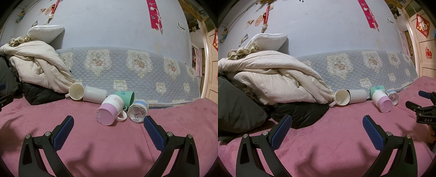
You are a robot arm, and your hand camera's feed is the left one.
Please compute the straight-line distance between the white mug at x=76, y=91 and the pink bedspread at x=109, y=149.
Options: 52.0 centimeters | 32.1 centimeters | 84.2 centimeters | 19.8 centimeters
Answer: 32.1 centimeters
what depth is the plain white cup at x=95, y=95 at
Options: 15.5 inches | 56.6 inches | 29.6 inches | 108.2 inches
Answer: 15.5 inches
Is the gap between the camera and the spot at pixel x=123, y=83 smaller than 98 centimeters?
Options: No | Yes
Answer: Yes
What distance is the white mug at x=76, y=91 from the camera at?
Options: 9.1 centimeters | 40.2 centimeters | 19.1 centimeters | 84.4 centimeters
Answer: 40.2 centimeters
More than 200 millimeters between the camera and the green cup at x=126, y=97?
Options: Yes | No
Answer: Yes
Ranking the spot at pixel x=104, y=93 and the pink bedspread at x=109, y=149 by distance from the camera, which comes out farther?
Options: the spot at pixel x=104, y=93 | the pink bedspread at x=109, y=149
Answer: the spot at pixel x=104, y=93
